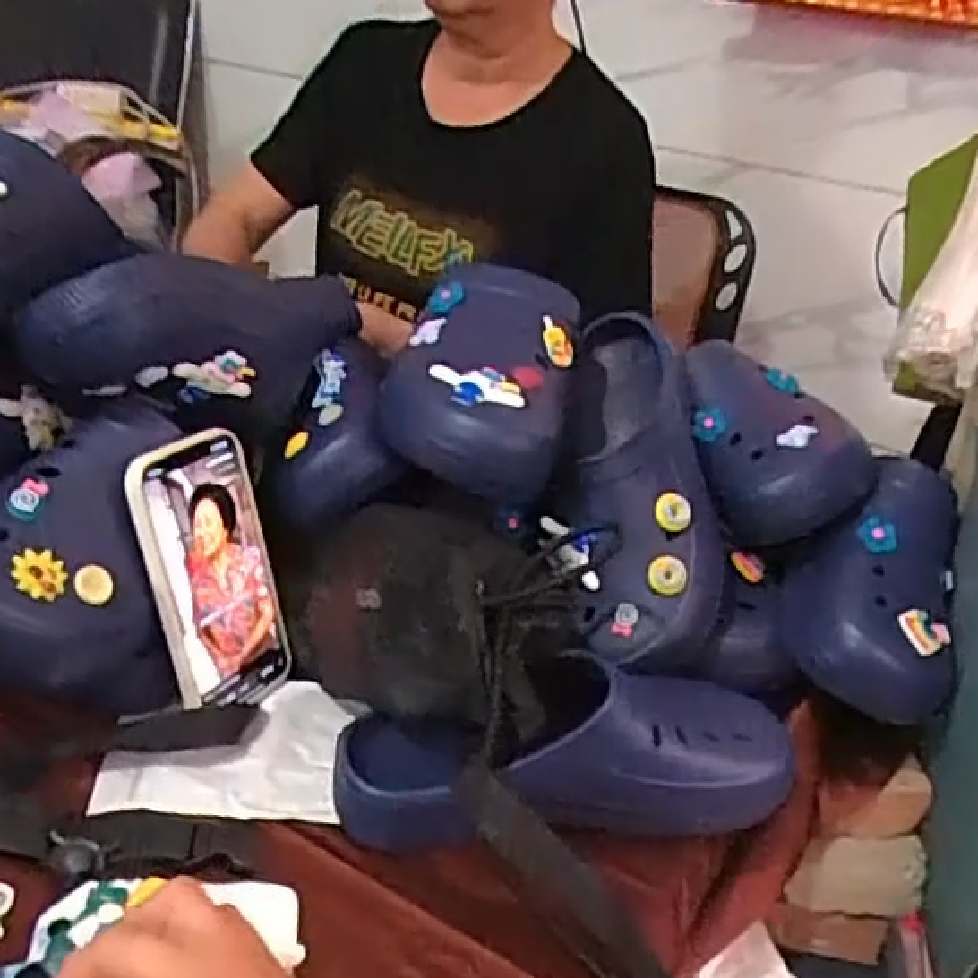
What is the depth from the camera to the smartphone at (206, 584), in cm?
59.6
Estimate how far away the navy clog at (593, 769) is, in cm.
57.0
